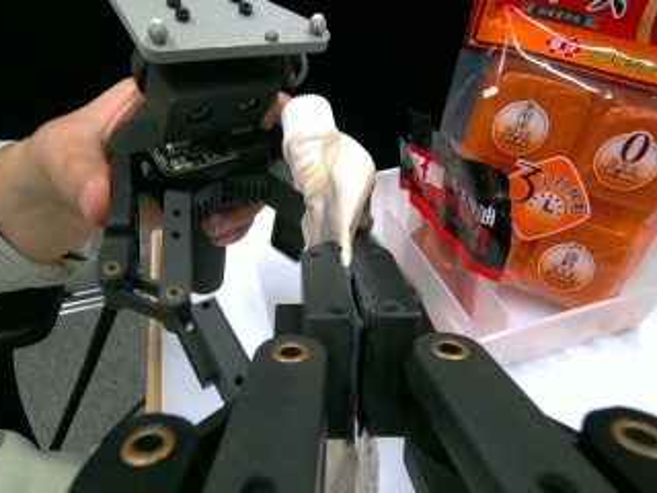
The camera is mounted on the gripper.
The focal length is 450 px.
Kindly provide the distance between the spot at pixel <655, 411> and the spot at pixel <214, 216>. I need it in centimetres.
The distance is about 29.5 centimetres.
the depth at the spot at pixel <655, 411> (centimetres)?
Close to 28.8 centimetres.
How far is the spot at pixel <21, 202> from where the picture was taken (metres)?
Looks like 0.250 metres.
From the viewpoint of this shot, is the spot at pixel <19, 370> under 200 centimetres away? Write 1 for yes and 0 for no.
1
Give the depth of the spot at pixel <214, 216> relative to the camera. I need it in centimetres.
Estimated at 20.1 centimetres.
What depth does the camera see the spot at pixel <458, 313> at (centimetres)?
Maybe 27.9 centimetres.
